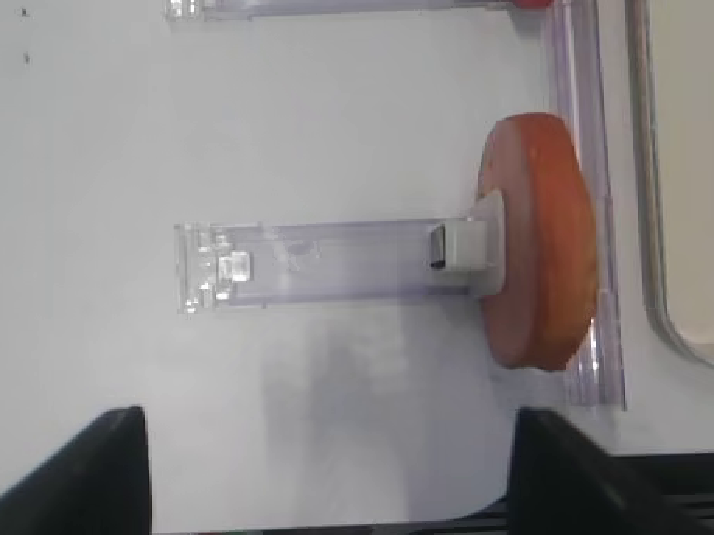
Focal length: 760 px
> how far away is the spot at pixel (663, 234) from the camera in this shot
Tell me briefly.
From the viewpoint of this photo, the spot at pixel (663, 234) is 0.34 m away.
> how far away is the spot at pixel (689, 215) from the camera in this shot
Tell me briefly.
From the viewpoint of this photo, the spot at pixel (689, 215) is 0.34 m away.
> how far away is the spot at pixel (246, 27) from the camera in this shot
Tell me briefly.
From the viewpoint of this photo, the spot at pixel (246, 27) is 0.33 m away.
> how far away is the spot at pixel (411, 419) from the camera in this shot
Tell me briefly.
From the viewpoint of this photo, the spot at pixel (411, 419) is 0.33 m away.
> how far away is the spot at pixel (195, 143) from the camera in this shot
Tell me briefly.
From the viewpoint of this photo, the spot at pixel (195, 143) is 0.33 m away.
> how far away is the spot at pixel (711, 321) from the camera in this shot
Tell me briefly.
From the viewpoint of this photo, the spot at pixel (711, 321) is 0.34 m away.
> Can you tell how far the spot at pixel (19, 59) is from the camera? Tell me briefly.
Relative to the camera, the spot at pixel (19, 59) sits at a depth of 0.33 m.
